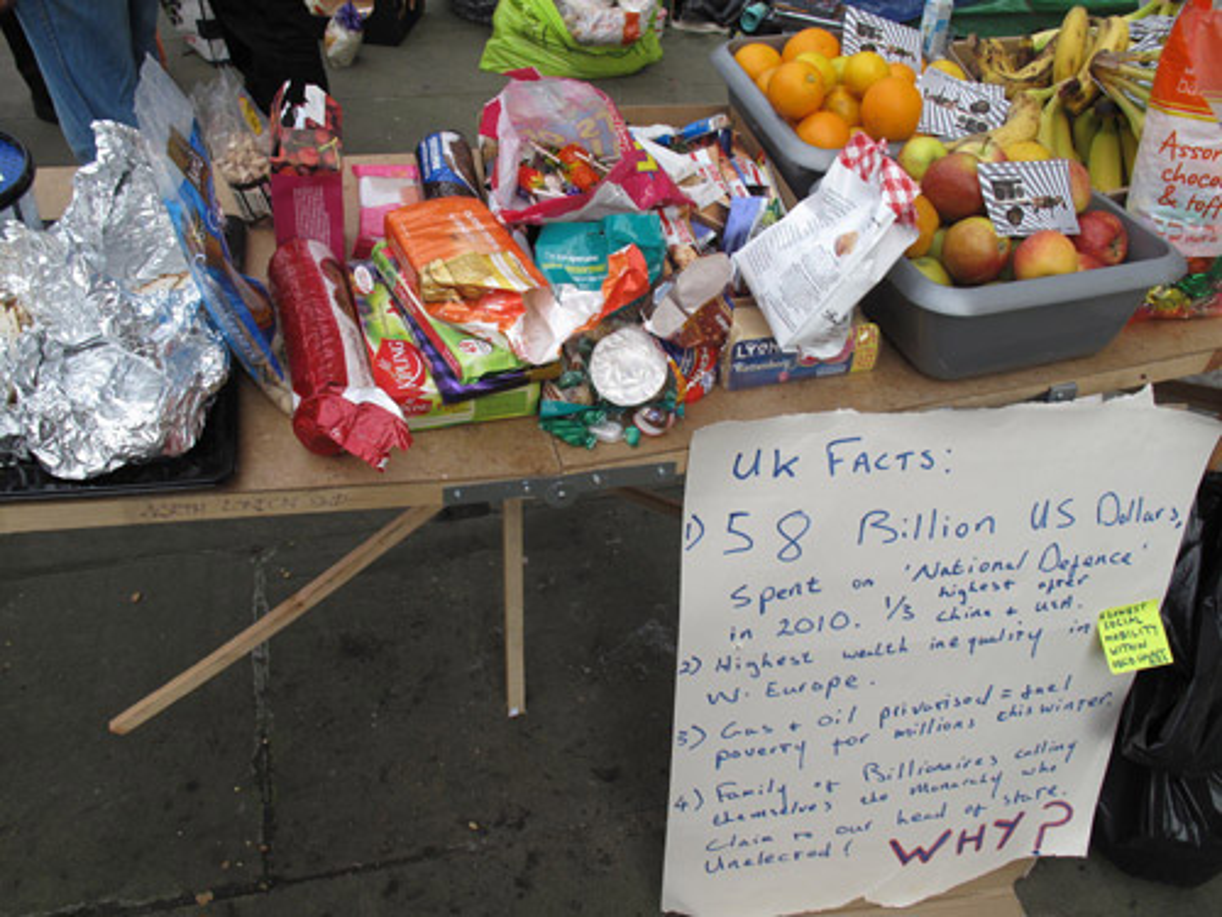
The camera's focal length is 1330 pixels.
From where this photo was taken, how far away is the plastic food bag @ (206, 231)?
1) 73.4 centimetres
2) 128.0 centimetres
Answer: 2) 128.0 centimetres
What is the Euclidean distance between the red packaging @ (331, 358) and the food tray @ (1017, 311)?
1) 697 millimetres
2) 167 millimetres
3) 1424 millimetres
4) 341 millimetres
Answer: 1) 697 millimetres
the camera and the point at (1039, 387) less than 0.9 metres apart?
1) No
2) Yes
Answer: 1) No
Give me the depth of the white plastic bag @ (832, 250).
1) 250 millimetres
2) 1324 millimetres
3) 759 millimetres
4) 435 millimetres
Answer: 2) 1324 millimetres
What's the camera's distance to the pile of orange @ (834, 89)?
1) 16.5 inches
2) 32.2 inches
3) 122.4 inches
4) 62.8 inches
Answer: 4) 62.8 inches
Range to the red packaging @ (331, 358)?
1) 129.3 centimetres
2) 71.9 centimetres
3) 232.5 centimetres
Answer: 1) 129.3 centimetres
